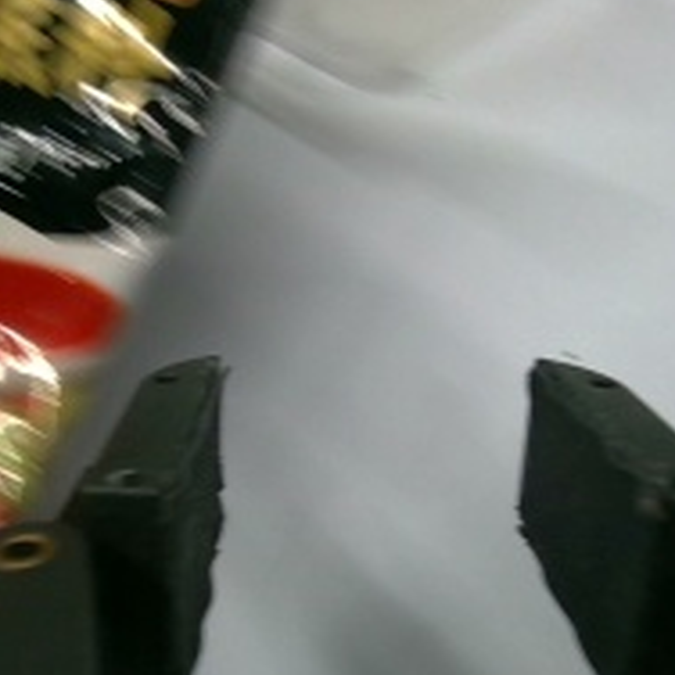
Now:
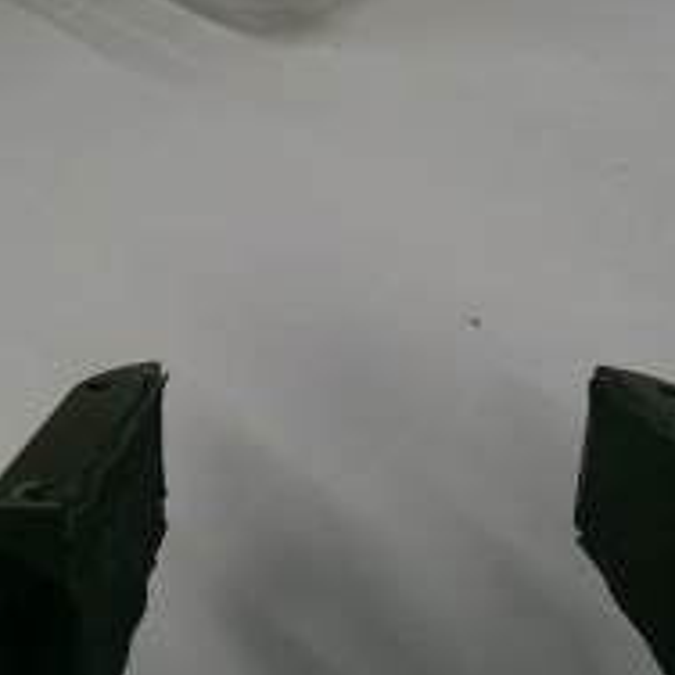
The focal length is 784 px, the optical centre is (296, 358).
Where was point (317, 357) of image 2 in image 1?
[430, 380]
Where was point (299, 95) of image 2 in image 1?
[403, 142]
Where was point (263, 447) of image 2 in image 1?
[386, 457]
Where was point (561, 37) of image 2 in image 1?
[640, 102]
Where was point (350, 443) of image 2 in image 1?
[461, 458]
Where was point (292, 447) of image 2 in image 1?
[411, 458]
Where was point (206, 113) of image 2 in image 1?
[318, 154]
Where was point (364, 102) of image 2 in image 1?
[462, 152]
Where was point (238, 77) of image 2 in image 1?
[346, 122]
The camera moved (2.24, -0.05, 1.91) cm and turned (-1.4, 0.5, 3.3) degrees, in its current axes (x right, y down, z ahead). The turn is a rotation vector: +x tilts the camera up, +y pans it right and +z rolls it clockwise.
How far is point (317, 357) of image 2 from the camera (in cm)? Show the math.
Same point in image 1: (430, 380)
Lens distortion: small
Without the rotation = (430, 380) rotated by (1.4, -0.5, -3.3) degrees = (423, 353)
Disparity in x = 423 - 317 = 106 px
Pixels from centre = 423 - 296 = 127 px
Depth = (focal length · move right - pixels from centre · move ahead) / disparity = (784 · 2.24 - 127 · 1.91) / 106 = (1756.16 - 242.57) / 106 = 1513.59 / 106 = 14.3 cm
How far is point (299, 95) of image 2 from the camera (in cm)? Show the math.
Same point in image 1: (403, 142)
Lens distortion: small
Without the rotation = (403, 142) rotated by (1.4, -0.5, -3.3) degrees = (384, 116)
Disparity in x = 384 - 299 = 85 px
Pixels from centre = 384 - 296 = 88 px
Depth = (focal length · move right - pixels from centre · move ahead) / disparity = (784 · 2.24 - 88 · 1.91) / 85 = (1756.16 - 168.08) / 85 = 1588.08 / 85 = 18.7 cm
